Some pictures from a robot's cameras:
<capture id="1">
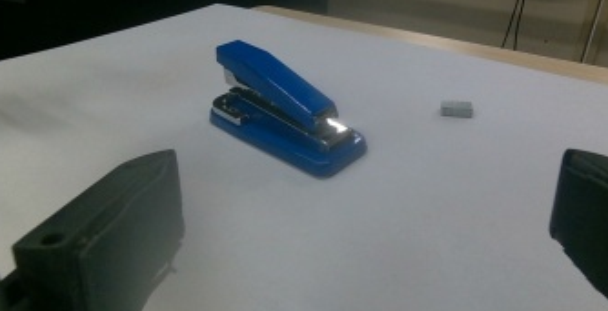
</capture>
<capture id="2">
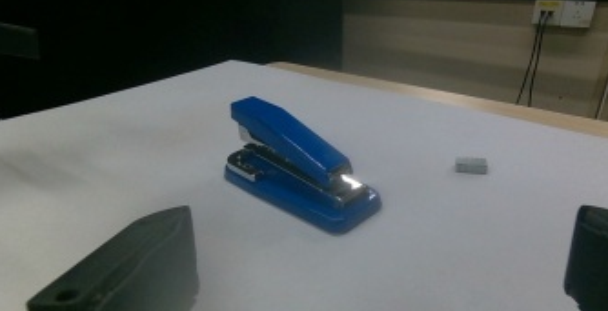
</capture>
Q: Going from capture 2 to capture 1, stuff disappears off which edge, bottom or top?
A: Top
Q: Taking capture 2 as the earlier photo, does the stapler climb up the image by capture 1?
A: Yes
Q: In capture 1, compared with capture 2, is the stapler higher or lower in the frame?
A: Higher
